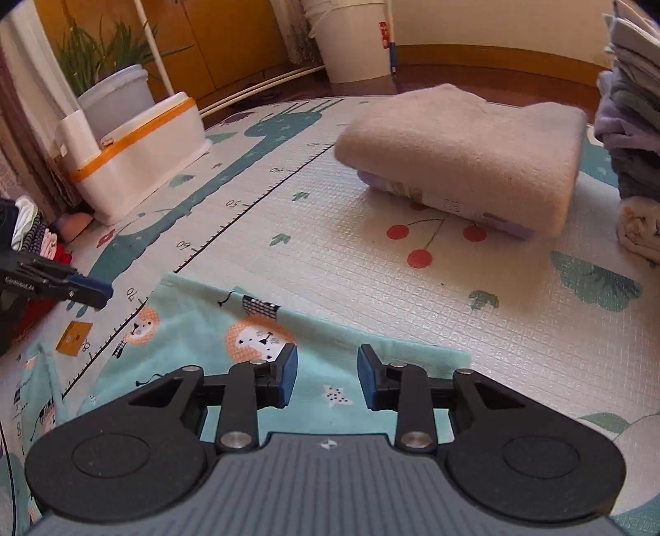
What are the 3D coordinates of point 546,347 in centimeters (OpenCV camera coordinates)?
(16.0, 5.0, 17.5)

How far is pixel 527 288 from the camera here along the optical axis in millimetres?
214

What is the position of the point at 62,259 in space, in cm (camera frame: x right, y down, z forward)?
(-56.4, -3.8, 47.6)

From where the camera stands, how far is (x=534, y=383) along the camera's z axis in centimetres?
16.2

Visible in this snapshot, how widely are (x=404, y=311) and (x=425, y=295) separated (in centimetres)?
2.2

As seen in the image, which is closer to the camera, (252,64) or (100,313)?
(100,313)

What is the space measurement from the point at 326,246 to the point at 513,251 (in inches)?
7.35

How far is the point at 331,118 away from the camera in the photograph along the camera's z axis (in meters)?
0.646

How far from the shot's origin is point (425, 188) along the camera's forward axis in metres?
0.276

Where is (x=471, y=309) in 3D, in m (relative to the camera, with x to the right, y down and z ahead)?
(0.113, 0.025, 0.219)

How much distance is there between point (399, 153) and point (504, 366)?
0.203 m

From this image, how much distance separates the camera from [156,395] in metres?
0.069

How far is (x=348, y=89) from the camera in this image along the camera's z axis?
0.912m

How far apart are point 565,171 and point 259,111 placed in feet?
3.252

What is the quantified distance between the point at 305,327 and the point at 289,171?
12.99 inches

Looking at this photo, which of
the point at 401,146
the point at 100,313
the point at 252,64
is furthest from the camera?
the point at 252,64

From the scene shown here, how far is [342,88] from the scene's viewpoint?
0.961 meters

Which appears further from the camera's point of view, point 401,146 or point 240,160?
point 240,160

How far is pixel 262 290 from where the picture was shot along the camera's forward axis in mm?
294

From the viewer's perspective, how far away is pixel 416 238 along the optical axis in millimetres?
291

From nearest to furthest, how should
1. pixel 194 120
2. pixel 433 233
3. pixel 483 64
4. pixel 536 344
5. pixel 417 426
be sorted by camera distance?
pixel 417 426
pixel 536 344
pixel 433 233
pixel 194 120
pixel 483 64

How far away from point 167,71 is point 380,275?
1.400 metres

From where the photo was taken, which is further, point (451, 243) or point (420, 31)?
point (420, 31)
